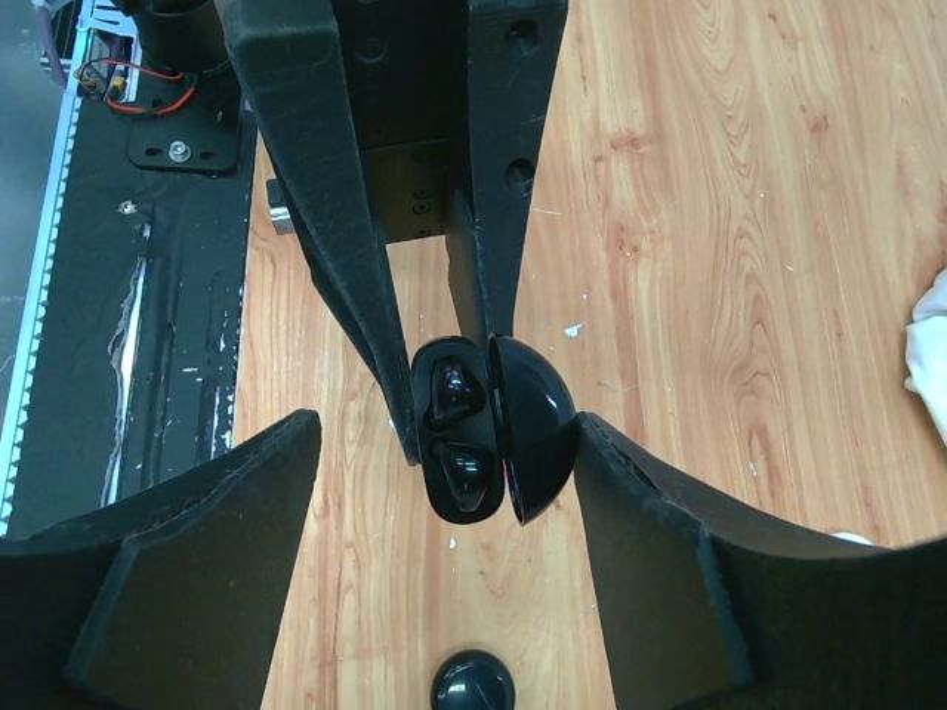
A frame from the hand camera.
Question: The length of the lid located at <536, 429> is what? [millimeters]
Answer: Probably 38 mm.

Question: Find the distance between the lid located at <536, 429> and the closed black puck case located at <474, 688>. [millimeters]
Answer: It comes to 257 mm.

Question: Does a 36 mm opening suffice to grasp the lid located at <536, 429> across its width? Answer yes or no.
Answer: Yes.

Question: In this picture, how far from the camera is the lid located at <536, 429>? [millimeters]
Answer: The camera is 135 mm from the lid located at <536, 429>.

